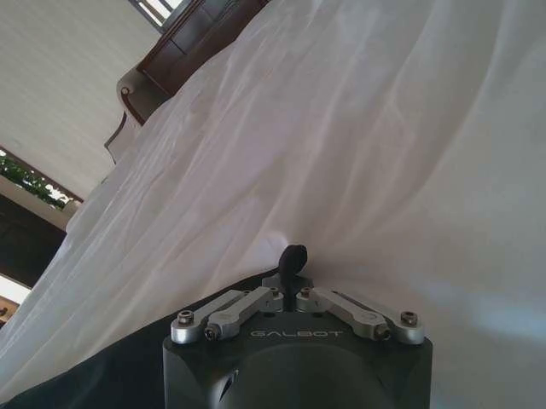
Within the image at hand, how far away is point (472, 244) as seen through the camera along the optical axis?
14.2cm

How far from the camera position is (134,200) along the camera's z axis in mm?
629

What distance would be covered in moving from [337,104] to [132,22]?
134.04 inches

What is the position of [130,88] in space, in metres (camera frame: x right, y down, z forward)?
(-1.113, -0.956, 2.659)

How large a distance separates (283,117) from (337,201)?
185mm

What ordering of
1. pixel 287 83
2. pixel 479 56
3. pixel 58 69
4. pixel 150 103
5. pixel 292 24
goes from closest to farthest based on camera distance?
pixel 479 56, pixel 287 83, pixel 292 24, pixel 150 103, pixel 58 69

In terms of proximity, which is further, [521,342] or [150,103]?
[150,103]

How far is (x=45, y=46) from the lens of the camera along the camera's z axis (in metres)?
3.14

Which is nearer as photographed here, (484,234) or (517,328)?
(517,328)

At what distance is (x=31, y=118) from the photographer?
3580 millimetres

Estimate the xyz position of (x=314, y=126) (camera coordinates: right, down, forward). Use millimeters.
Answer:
(43, -77, 317)

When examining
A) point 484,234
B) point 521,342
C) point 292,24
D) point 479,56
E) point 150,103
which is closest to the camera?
point 521,342

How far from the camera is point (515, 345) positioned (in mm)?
113

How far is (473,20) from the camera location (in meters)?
0.23

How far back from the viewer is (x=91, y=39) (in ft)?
10.21

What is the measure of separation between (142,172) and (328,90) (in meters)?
0.57

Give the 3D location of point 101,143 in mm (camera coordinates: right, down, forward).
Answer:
(-1897, -725, 3770)

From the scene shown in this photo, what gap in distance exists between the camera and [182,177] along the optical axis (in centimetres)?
50.3

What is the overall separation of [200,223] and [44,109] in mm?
4070

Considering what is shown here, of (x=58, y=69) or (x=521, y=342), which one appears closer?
(x=521, y=342)

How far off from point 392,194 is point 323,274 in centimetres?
6.1

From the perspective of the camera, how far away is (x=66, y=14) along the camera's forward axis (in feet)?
9.79

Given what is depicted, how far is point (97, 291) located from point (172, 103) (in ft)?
3.05
